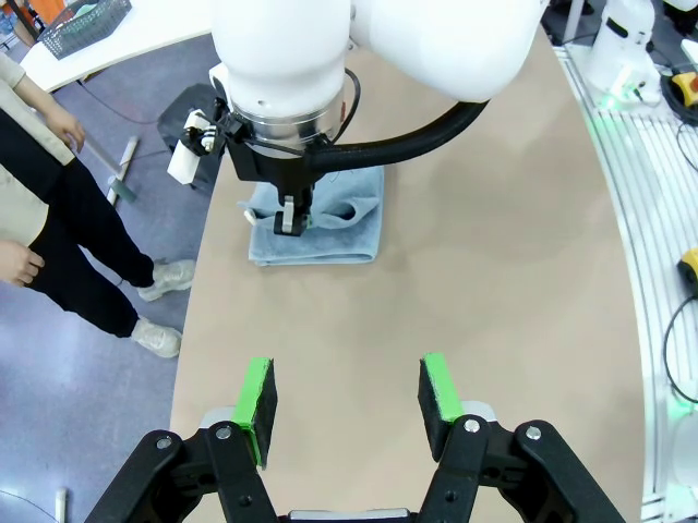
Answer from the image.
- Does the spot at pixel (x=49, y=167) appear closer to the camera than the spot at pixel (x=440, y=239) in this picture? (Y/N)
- N
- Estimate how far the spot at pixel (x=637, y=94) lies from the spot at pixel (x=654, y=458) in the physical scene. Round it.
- Straight line: 29in.
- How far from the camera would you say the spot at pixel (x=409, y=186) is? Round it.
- Roughly 21in from the viewpoint.
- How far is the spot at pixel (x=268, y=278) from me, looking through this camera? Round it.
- Estimated at 20in.
